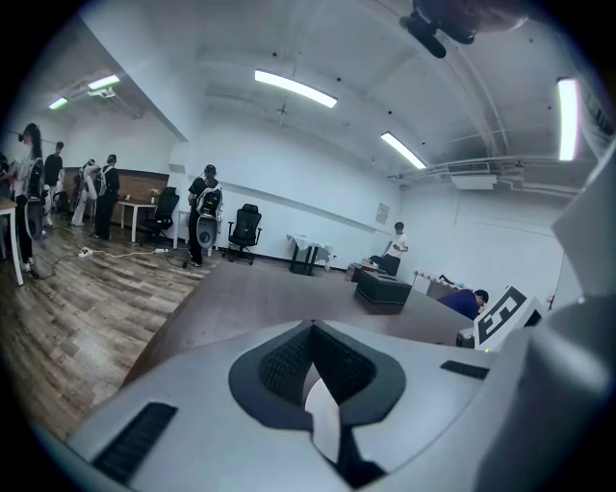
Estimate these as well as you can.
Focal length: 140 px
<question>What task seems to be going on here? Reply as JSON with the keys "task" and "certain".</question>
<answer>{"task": "unclear; a gripper is held over a brown surface with a dark box on it, and nothing is plainly being grasped", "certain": false}</answer>
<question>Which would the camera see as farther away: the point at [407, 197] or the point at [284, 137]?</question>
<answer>The point at [407, 197]</answer>
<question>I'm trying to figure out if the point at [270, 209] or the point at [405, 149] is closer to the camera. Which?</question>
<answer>The point at [405, 149]</answer>
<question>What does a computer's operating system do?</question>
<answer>It manages the computer's hardware and lets other programs run on it.</answer>
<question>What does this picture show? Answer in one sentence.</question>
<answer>A fisheye view over a gripper shows a white-walled room with a large brown surface in front, several people standing around, and desks and office chairs behind.</answer>
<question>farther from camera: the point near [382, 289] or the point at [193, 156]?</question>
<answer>The point at [193, 156]</answer>
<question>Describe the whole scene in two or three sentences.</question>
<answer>The photo looks across a room with white walls, a wood-patterned floor and long ceiling lights. Several people stand on the left, some wearing pack-like gear on their backs, while one person stands by the far wall and another is bent low on the right. A dark box sits on the large brown surface in front of the gripper, and there are black office chairs and tables further back.</answer>
